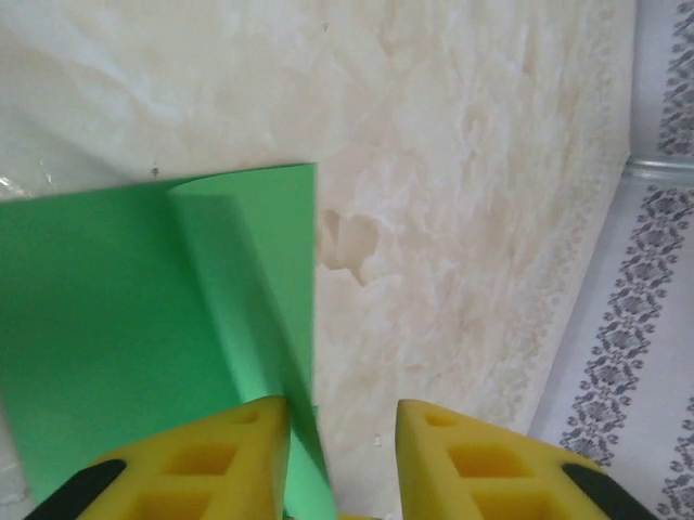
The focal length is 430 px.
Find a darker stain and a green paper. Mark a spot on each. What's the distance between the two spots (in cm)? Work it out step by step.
Darker stain: pixel (347, 244), depth ≈ 17.4 cm
Green paper: pixel (110, 326), depth ≈ 10.6 cm
Offset in the image plane ≈ 6.5 cm
Depth offset = 17.4 − 10.6 = 6.8 cm
Straight-line distance = √(offset in the image plane² + depth offset²) = √(6.5² + 6.8²) = 9.4 cm
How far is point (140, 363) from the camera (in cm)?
11.4
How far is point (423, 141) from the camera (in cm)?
19.9
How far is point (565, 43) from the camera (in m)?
0.318
